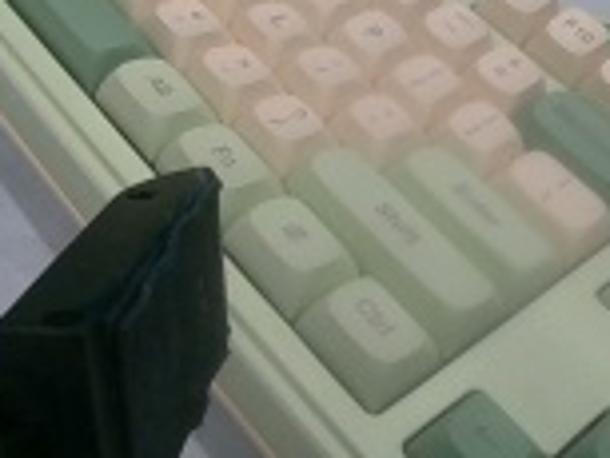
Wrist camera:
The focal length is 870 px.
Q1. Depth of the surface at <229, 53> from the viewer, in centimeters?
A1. 19.9cm

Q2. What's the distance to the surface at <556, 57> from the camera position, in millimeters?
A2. 217mm

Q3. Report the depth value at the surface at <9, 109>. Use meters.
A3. 0.202m

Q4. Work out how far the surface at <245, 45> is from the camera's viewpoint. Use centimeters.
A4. 21.0cm

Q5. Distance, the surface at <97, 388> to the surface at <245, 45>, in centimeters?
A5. 14.9cm

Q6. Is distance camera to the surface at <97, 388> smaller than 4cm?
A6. no

